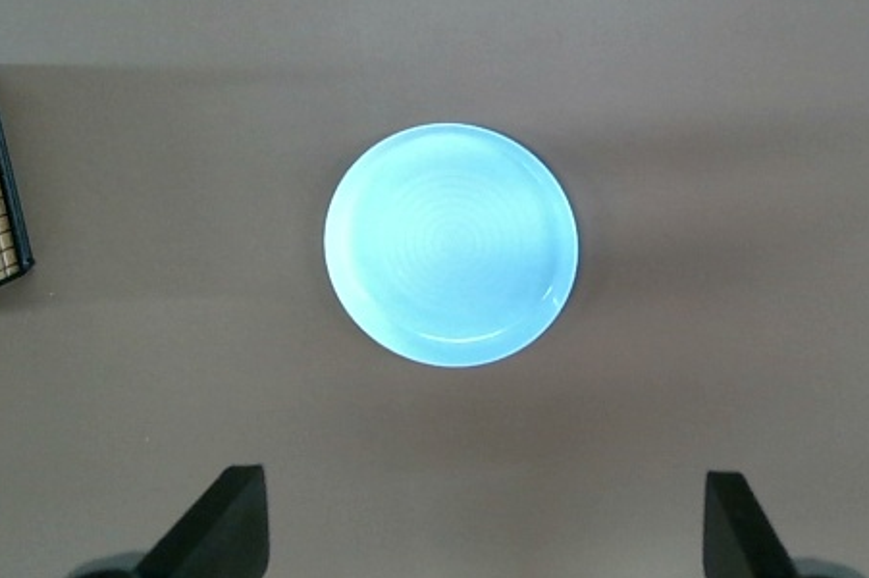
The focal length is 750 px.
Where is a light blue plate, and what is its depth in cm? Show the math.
Position in the image: (449, 230)
Opposite edges: (362, 156), (540, 334)
Size in the image = sqrt((540 - 362)^2 + (334 - 156)^2) = 252 px
Actual size: about 18.6 cm
Distance from the camera = focal length * actual size / size in the image = 750 * 18.6 / 252 = 55.4 cm
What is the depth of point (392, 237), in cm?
56.0
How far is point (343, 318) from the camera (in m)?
0.582
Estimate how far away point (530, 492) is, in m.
0.615
